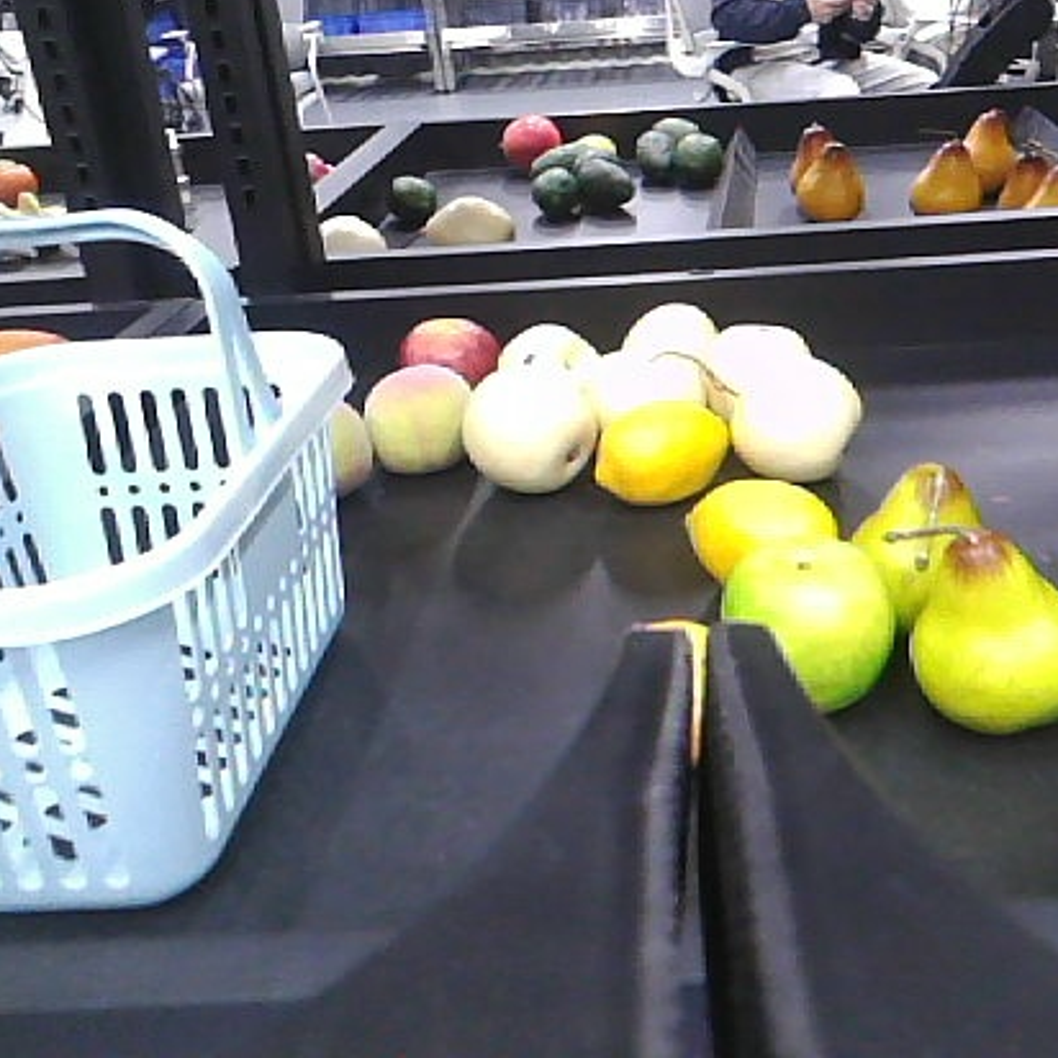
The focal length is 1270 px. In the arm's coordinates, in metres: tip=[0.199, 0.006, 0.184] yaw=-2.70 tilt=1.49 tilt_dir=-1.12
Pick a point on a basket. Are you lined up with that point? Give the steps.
Basket: pixel (109, 584)
Spot straight below the gripper: below the image
Offset right in the image ≈ -0.190 m
Offset up in the image ≈ 0.257 m
Image right, in the arm's axes = (cos(yaw), sin(yaw)) = (cos(-2.70), sin(-2.70)) = (-0.904, -0.427)
Image up, in the arm's axes = (-sin(yaw), cos(yaw)) = (0.427, -0.904)
Move = offset right × image right + offset up × image up = -0.190 × (-0.904, -0.427) + 0.257 × (0.427, -0.904) = (0.281, -0.151) m
Target = tip + move = (0.199, 0.006) + (0.281, -0.151) = (0.480, -0.145) m
Length of the move = √(0.281² + (-0.151)²) = 0.319 m
Lined up (within 0.02 m)? 0.319 ≥ 0.02, so no
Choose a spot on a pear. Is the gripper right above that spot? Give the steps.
Pear: pixel (997, 640)
Spot straight below the gripper: below the image
Offset right in the image ≈ 0.127 m
Offset up in the image ≈ 0.341 m
Image right, in the arm's axes = (cos(yaw), sin(yaw)) = (cos(-2.70), sin(-2.70)) = (-0.904, -0.427)
Image up, in the arm's axes = (-sin(yaw), cos(yaw)) = (0.427, -0.904)
Move = offset right × image right + offset up × image up = 0.127 × (-0.904, -0.427) + 0.341 × (0.427, -0.904) = (0.031, -0.362) m
Target = tip + move = (0.199, 0.006) + (0.031, -0.362) = (0.230, -0.356) m
Length of the move = √(0.031² + (-0.362)²) = 0.363 m
Lined up (within 0.02 m)? 0.363 ≥ 0.02, so no
